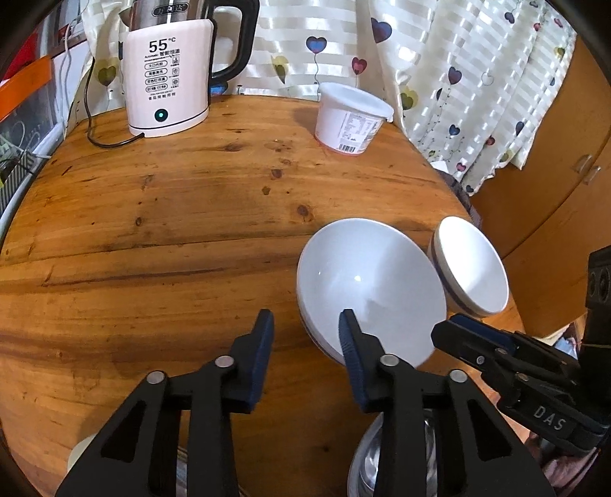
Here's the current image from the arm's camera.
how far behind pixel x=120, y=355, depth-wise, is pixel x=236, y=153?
Looks like 14.8 centimetres.

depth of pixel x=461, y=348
Close to 10.6 centimetres.

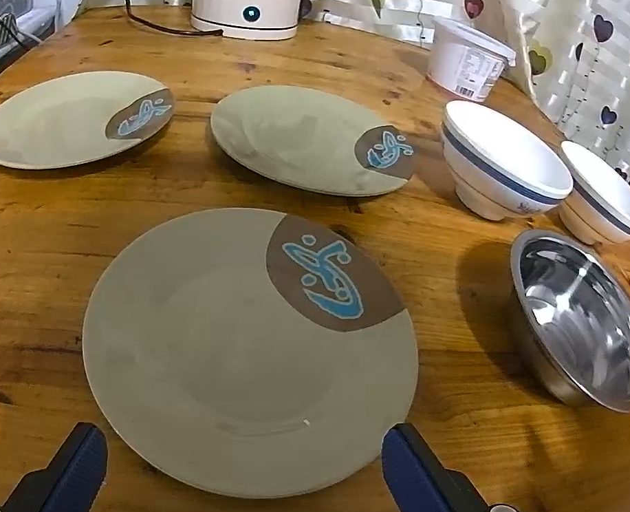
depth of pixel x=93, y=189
Close to 23.2 centimetres.

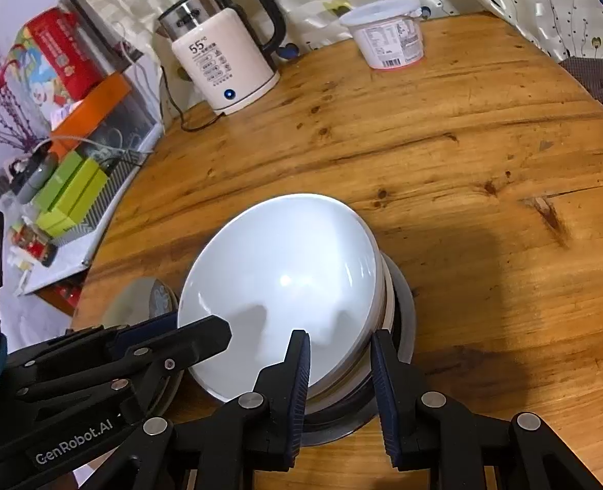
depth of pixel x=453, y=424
Close to 6.1 centimetres.

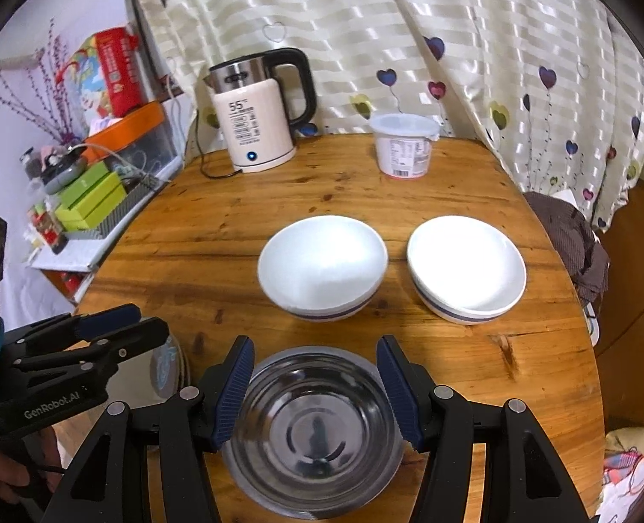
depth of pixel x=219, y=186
Close to 48.2 centimetres.

